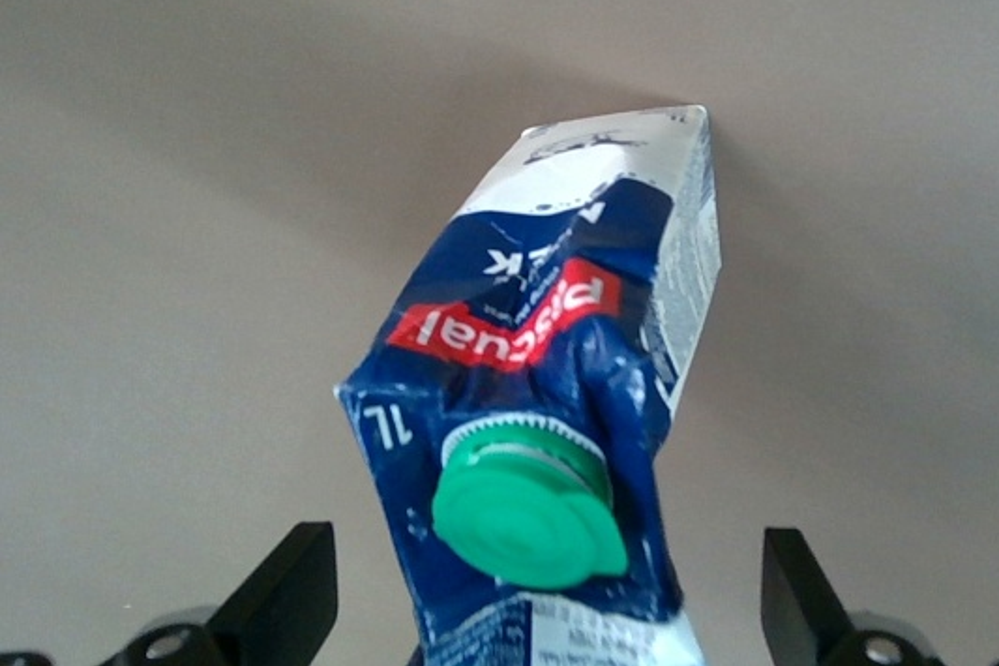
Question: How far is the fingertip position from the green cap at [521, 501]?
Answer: approximately 51 mm

